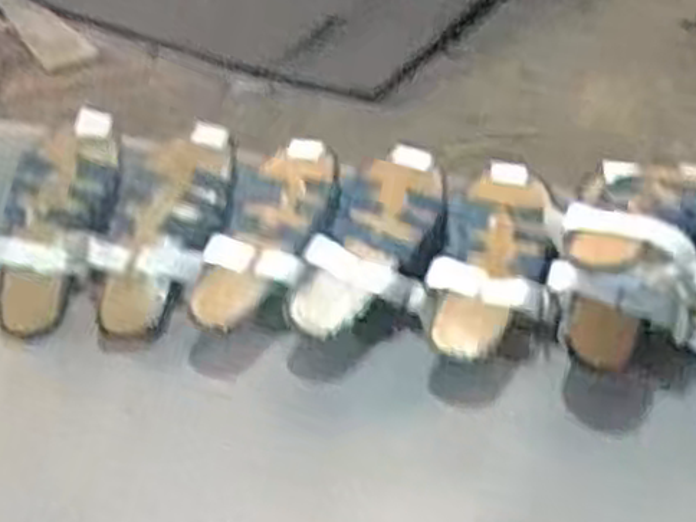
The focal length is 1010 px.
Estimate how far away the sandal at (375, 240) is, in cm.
90.9
